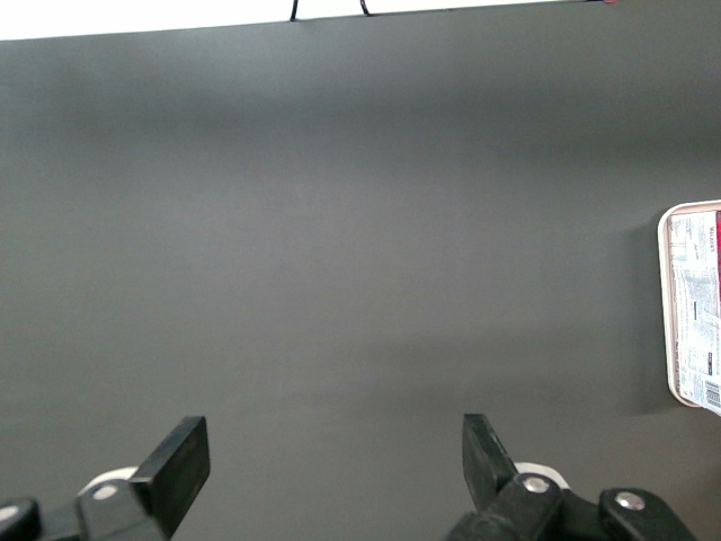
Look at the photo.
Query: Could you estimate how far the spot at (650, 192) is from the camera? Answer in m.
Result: 0.561
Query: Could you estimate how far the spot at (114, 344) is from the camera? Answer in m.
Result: 0.585
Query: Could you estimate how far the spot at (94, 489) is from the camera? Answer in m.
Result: 0.097
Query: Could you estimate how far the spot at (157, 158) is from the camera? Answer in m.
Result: 0.568
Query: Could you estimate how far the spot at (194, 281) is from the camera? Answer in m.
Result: 0.578
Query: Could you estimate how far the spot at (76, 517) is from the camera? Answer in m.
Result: 0.091
